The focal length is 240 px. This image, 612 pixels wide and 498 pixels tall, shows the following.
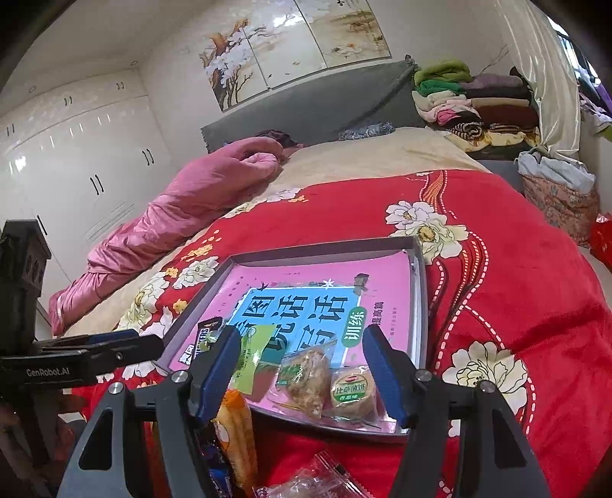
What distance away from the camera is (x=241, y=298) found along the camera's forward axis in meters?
0.332

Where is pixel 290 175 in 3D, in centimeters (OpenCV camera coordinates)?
(-6.0, -41.5, 99.3)

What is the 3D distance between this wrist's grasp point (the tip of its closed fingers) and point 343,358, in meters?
0.092

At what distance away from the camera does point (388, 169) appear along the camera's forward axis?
646 mm

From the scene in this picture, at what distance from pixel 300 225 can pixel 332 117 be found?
1.680 m

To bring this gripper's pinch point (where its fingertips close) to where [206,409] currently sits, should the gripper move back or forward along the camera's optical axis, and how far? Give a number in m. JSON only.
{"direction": "back", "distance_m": 0.064}

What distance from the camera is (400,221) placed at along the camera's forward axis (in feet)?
1.192

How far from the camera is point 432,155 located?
637mm

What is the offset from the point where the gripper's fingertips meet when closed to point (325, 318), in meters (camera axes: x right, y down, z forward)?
(0.023, 0.017, 0.118)

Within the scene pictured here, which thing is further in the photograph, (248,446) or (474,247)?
(474,247)

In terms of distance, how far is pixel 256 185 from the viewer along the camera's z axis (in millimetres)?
957

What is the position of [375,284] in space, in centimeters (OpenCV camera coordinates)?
(8.2, 1.9, 25.8)

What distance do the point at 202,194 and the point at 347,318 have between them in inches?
28.66

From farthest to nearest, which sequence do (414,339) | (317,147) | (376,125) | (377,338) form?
(317,147)
(376,125)
(414,339)
(377,338)

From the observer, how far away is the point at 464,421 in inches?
2.18

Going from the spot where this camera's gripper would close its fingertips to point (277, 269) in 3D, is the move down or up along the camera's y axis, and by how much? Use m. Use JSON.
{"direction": "up", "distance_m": 0.035}

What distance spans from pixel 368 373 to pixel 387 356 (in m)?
0.080

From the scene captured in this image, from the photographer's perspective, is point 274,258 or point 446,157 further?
point 446,157

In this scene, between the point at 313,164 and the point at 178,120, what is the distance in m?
2.300

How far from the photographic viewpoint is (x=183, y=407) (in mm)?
60

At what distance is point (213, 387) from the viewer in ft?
0.251

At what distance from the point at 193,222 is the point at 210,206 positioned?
3.66 inches

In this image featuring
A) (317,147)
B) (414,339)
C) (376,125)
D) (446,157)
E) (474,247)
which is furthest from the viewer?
(317,147)

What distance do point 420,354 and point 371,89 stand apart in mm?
2040

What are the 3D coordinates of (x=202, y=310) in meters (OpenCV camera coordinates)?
(-0.152, 0.063, 0.330)

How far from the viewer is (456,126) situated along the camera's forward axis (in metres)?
1.006

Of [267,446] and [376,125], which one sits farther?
[376,125]
